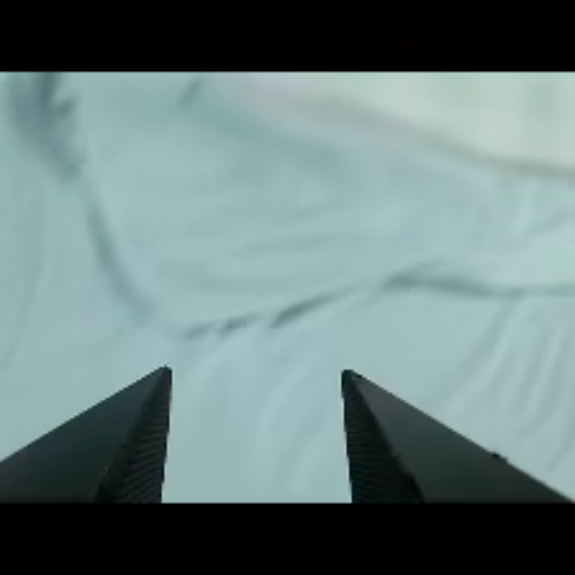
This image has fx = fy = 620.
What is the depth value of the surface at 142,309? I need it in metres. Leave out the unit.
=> 0.311
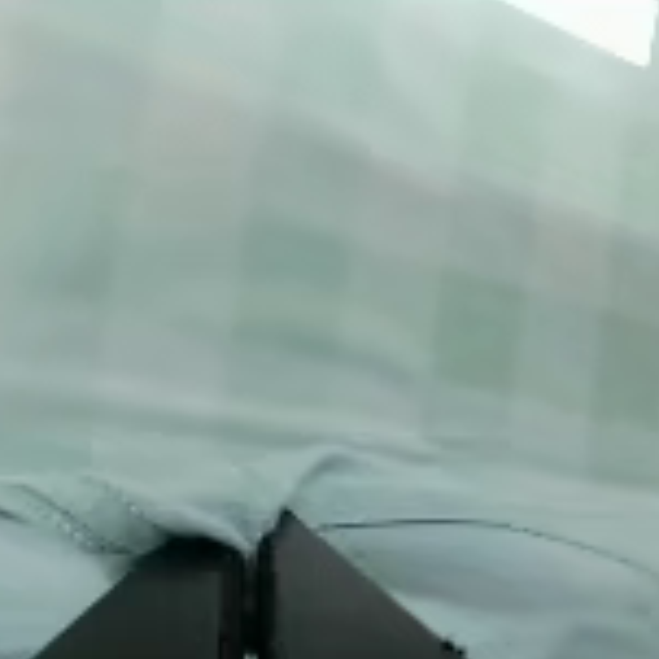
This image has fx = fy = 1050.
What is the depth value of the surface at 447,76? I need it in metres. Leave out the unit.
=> 0.368
